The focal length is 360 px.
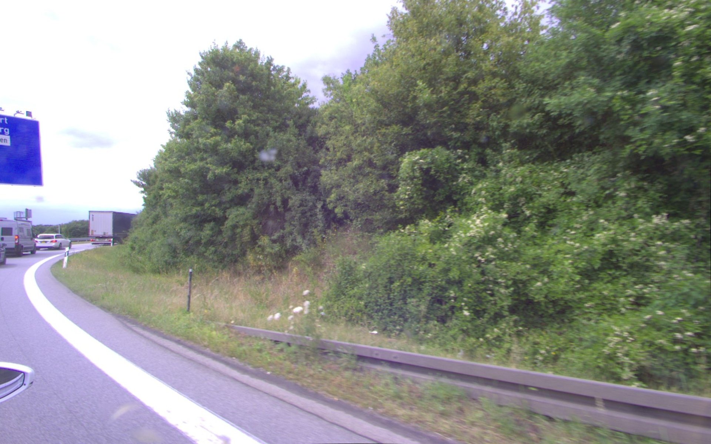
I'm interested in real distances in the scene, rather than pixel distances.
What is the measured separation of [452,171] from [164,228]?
39.8 ft

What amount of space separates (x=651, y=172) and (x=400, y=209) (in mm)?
5003

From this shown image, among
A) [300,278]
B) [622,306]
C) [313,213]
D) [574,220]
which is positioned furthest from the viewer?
[313,213]

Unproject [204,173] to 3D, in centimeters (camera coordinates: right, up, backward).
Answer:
(-556, 194, -1334)

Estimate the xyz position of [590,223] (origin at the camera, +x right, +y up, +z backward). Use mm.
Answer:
(3842, 84, -5958)

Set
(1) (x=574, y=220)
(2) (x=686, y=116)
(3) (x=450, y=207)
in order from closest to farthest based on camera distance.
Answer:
(2) (x=686, y=116) → (1) (x=574, y=220) → (3) (x=450, y=207)

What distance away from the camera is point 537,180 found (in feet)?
22.3

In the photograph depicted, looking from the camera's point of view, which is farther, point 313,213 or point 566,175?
point 313,213

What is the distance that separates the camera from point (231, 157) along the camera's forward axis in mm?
12712

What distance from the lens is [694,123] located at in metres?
4.43

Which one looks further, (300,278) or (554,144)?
(300,278)

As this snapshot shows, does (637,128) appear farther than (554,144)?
No

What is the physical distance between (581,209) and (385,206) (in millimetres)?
5245

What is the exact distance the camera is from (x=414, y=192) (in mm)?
8175

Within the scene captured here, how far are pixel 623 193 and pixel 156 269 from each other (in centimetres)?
1542

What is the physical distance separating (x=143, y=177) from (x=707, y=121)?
22.0 m

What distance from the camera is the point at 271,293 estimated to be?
964 centimetres

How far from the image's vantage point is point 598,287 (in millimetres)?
5439

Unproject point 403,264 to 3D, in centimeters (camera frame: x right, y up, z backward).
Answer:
(89, -65, -685)

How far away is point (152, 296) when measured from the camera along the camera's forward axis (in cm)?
752

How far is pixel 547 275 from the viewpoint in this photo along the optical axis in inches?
241

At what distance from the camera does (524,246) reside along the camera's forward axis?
20.4 feet

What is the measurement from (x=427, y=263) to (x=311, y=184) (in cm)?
666
